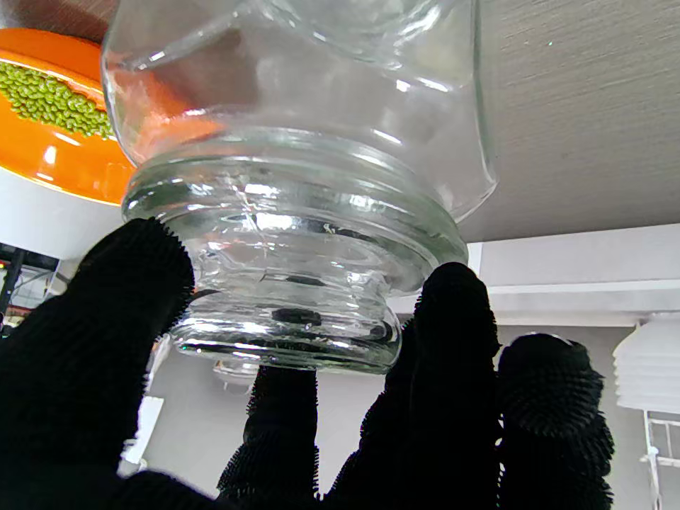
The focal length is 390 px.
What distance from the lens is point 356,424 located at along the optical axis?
0.414 m

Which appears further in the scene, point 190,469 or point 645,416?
point 190,469

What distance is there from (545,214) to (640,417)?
7.66 inches

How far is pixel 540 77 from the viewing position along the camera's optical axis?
0.723 ft

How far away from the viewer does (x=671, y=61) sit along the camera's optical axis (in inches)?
7.67

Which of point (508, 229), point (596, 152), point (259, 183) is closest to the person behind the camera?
point (259, 183)

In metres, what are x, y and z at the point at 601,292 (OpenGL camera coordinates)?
(0.248, -0.036, -0.353)

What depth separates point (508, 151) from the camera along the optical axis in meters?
0.291

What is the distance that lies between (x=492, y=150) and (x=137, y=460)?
24.38 inches

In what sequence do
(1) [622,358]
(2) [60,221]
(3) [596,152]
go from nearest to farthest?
1. (3) [596,152]
2. (1) [622,358]
3. (2) [60,221]

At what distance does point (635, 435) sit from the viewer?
288 millimetres

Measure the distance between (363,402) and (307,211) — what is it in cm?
37.3

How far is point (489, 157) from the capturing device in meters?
0.285

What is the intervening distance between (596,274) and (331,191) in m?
0.371

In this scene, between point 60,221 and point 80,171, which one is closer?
point 80,171

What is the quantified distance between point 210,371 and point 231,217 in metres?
0.535

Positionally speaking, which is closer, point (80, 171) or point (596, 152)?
point (596, 152)

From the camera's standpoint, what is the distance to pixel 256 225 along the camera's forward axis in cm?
9.6

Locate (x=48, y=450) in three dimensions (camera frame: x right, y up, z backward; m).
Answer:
(-0.039, -0.026, -0.053)

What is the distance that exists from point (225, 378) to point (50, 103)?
387mm

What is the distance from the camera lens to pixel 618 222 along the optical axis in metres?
0.366

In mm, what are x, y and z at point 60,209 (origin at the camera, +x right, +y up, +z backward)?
(-382, 62, -550)

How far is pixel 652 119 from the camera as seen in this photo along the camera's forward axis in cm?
23.5
